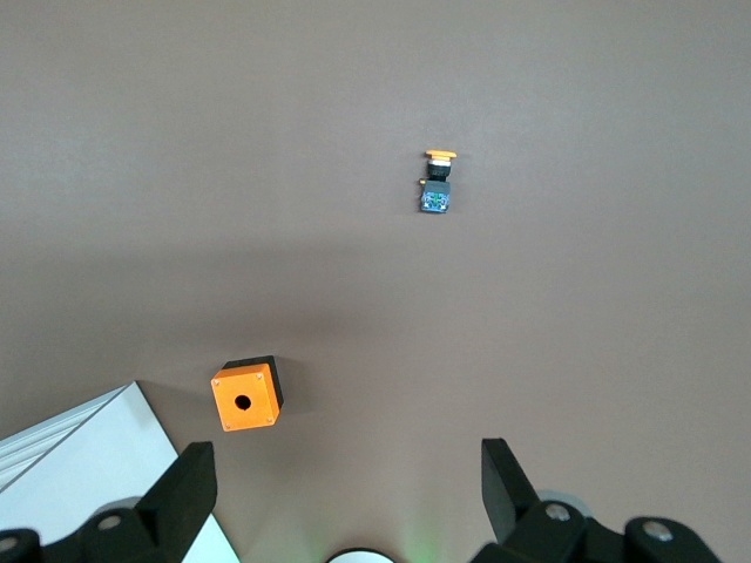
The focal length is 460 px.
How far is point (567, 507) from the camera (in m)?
0.11
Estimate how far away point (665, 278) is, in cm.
61.9
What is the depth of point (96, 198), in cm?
60.8
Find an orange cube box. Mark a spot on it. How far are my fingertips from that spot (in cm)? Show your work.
Where the fingertips would meet: pixel (348, 448), depth ~ 16.4 cm
Orange cube box: pixel (247, 387), depth ~ 59.7 cm
Ahead = object depth - fingertip depth = 59.7 - 16.4 = 43.3 cm
Right of the fingertips ~ -16.2 cm
Down from the fingertips ~ 7.8 cm
Straight-line distance = sqrt(ahead**2 + right**2 + down**2) = sqrt(43.3**2 + (-16.2)**2 + 7.8**2) = 46.9 cm
